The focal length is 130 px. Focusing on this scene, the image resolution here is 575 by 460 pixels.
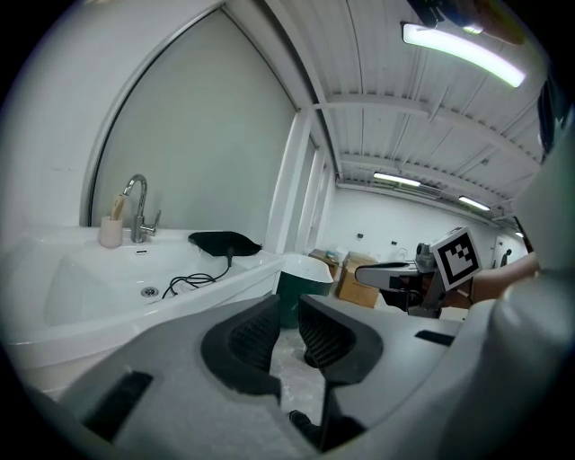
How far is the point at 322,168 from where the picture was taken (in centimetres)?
248.5

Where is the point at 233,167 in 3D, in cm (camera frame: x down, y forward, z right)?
(-49.1, 98.8, -42.7)

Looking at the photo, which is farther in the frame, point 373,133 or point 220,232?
point 373,133

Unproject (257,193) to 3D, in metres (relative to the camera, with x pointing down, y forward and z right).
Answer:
(-0.363, 1.345, -0.301)

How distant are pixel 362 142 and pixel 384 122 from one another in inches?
29.23

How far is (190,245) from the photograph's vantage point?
1.895 ft

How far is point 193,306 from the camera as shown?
0.238m

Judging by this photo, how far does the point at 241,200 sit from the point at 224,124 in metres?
0.629

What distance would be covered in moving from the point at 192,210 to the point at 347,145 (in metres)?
3.264

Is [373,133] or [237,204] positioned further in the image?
[373,133]

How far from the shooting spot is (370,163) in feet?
8.930

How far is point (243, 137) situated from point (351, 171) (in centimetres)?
359.7

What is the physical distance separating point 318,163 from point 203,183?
2.286 meters

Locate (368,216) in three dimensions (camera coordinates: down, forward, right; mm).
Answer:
(-392, 3974, 2620)

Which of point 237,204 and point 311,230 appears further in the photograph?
point 311,230

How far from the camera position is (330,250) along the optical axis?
4.367m

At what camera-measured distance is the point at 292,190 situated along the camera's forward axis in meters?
1.640

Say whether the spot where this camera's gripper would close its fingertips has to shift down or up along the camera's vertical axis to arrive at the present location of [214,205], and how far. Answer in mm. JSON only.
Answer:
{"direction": "up", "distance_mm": 228}

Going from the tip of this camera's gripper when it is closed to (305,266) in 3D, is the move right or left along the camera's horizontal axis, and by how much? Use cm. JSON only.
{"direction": "right", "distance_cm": 24.9}

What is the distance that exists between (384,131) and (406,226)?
122.56 inches

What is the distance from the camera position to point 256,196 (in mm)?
1339

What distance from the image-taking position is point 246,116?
93.3 cm

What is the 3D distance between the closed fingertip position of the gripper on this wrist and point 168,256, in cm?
64.2

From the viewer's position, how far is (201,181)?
30.76 inches

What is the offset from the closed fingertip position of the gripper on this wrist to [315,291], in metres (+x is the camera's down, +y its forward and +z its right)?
(0.399, 0.814, 0.201)

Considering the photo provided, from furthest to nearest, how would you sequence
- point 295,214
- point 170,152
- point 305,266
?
point 295,214, point 305,266, point 170,152

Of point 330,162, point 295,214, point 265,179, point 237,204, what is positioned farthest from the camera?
point 330,162
